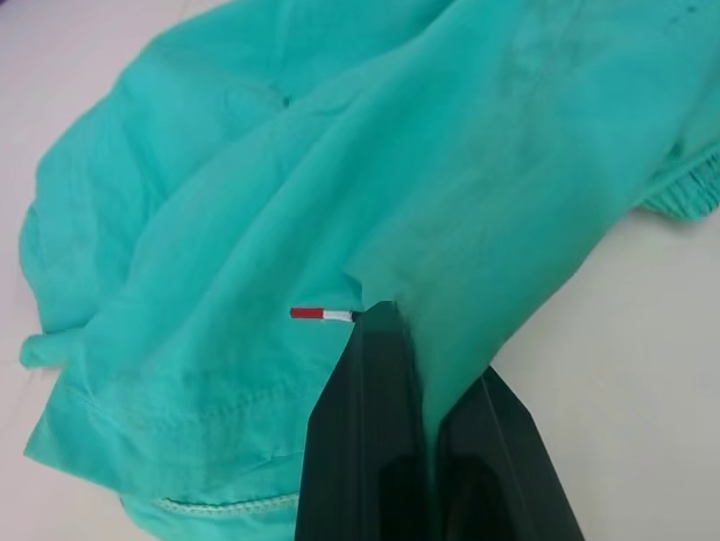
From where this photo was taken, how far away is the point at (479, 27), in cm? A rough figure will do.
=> Approx. 14 cm
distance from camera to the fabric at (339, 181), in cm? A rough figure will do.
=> Approx. 13 cm
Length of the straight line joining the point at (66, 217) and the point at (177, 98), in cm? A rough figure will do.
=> Approx. 7 cm
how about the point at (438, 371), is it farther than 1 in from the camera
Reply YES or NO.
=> YES
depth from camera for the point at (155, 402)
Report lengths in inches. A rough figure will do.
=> Approx. 5 in
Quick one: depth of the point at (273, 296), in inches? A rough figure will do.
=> Approx. 5 in
